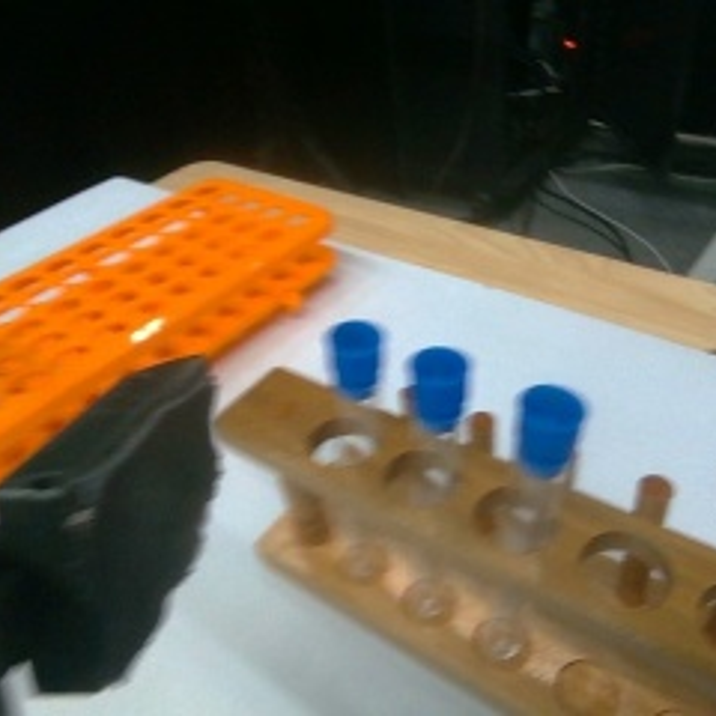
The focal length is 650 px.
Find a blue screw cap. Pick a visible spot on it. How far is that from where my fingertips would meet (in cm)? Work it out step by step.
Where the fingertips would meet: at (458, 406), depth ~ 11.2 cm
Blue screw cap: at (353, 335), depth ~ 18.1 cm
Ahead = object depth - fingertip depth = 18.1 - 11.2 = 6.9 cm
Right of the fingertips ~ -2.4 cm
Down from the fingertips ~ -1.5 cm
Straight-line distance = sqrt(ahead**2 + right**2 + down**2) = sqrt(6.9**2 + (-2.4)**2 + (-1.5)**2) = 7.5 cm
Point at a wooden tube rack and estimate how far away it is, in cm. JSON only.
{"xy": [669, 627], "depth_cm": 14.9}
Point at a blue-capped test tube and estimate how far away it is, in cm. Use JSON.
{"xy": [550, 410], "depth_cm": 15.2}
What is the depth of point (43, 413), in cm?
29.2
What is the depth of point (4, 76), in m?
1.072
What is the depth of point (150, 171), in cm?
140.1
